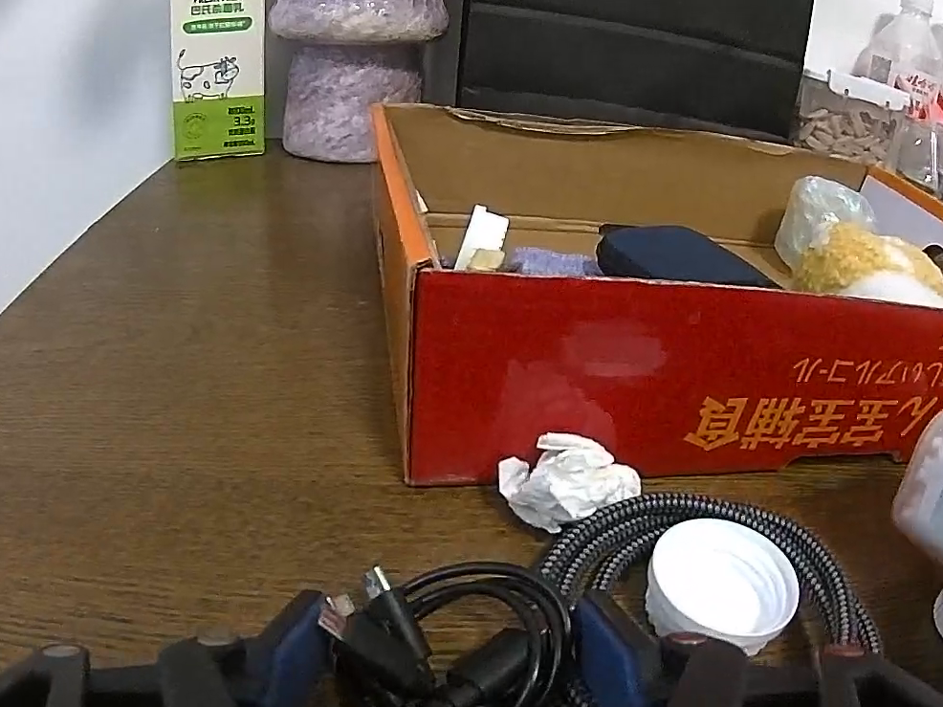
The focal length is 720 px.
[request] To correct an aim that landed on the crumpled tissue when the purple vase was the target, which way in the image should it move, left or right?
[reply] left
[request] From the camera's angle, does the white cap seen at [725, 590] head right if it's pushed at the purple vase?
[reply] no
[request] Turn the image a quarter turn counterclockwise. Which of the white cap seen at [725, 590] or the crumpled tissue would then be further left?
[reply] the crumpled tissue
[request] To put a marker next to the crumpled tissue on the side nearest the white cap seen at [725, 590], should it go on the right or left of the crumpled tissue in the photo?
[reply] right
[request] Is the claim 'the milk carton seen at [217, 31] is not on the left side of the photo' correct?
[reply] no
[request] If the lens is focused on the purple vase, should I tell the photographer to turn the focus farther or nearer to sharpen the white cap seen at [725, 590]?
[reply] nearer
